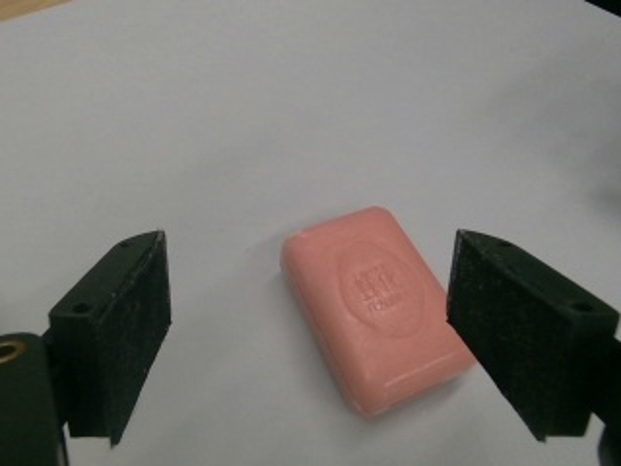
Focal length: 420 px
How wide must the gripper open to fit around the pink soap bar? 51 mm
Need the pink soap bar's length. 74 mm
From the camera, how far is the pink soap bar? 162 mm
